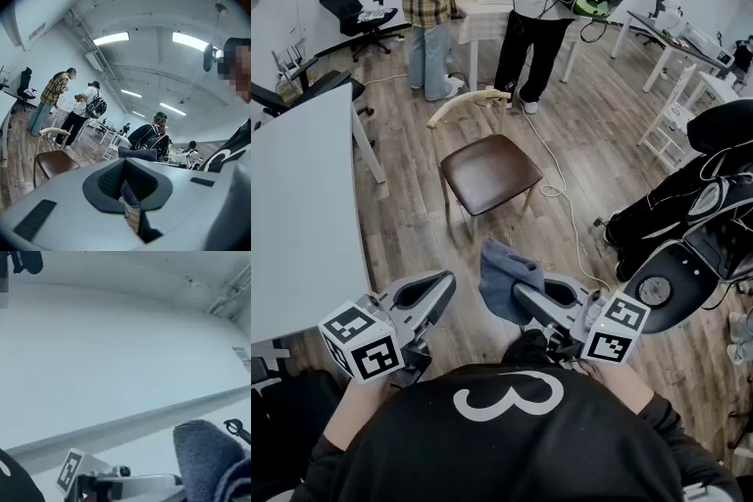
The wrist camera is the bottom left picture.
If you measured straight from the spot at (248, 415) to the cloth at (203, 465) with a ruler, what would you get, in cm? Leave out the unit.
246.9
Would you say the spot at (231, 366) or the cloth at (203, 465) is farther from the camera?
spot at (231, 366)
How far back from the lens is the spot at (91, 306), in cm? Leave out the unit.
195.4
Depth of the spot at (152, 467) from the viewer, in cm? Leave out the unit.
130.8
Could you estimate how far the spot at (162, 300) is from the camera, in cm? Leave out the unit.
257.0
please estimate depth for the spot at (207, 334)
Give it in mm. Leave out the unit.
2513
